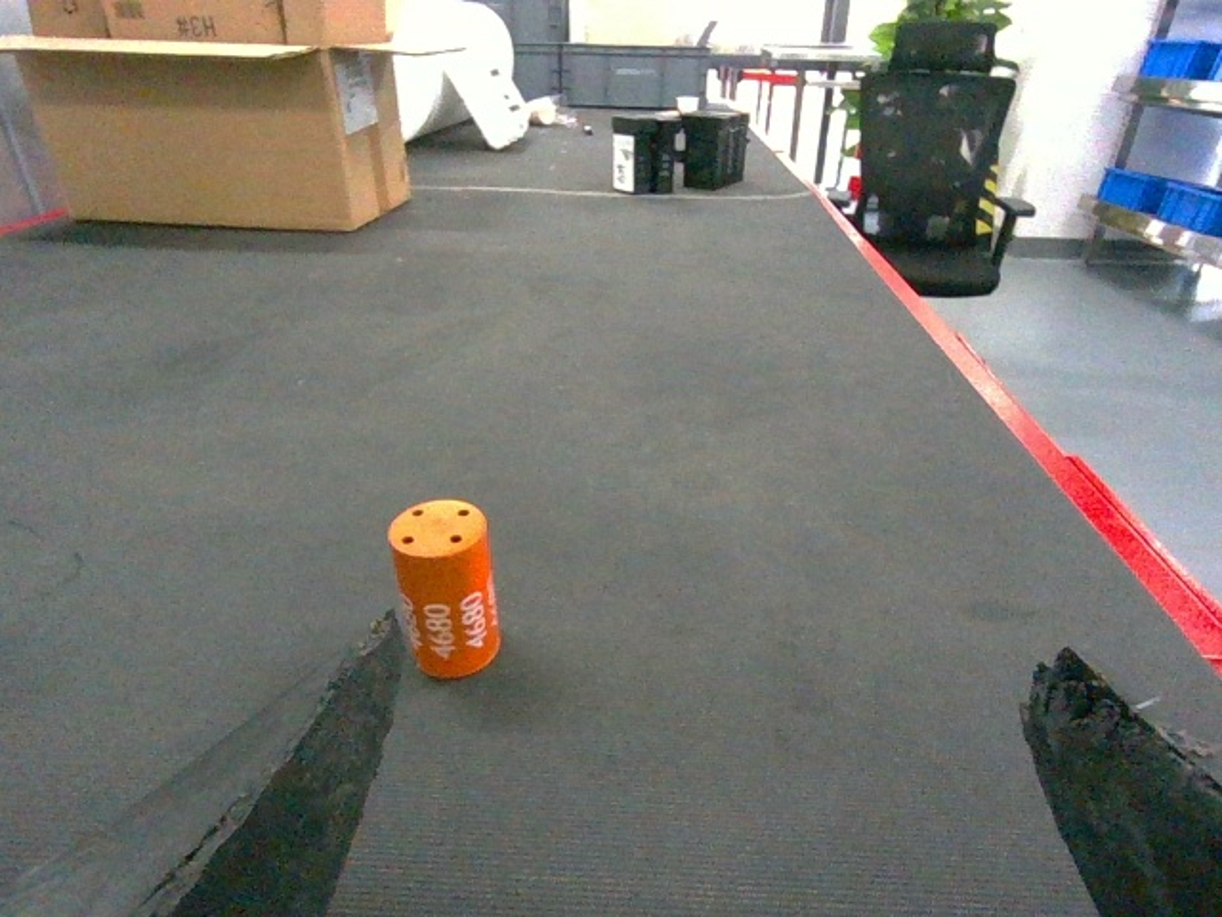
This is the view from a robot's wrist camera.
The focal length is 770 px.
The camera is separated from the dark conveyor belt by 468 millimetres.
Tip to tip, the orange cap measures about 90 millimetres.
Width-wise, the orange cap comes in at 41 millimetres.
